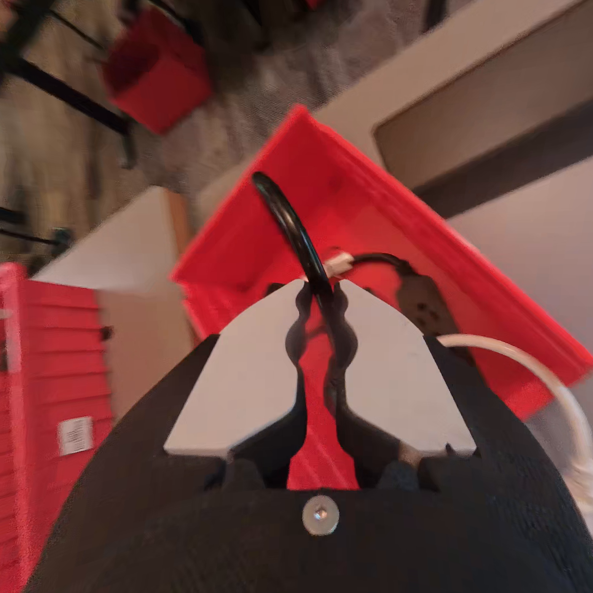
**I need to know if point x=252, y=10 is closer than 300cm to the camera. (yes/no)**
Yes.

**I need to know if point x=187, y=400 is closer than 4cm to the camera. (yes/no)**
No.

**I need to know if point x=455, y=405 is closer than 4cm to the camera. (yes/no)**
No.

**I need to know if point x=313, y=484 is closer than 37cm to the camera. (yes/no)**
Yes.

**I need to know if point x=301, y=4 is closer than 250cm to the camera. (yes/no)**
Yes.

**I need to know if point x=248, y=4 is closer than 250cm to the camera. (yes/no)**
Yes.

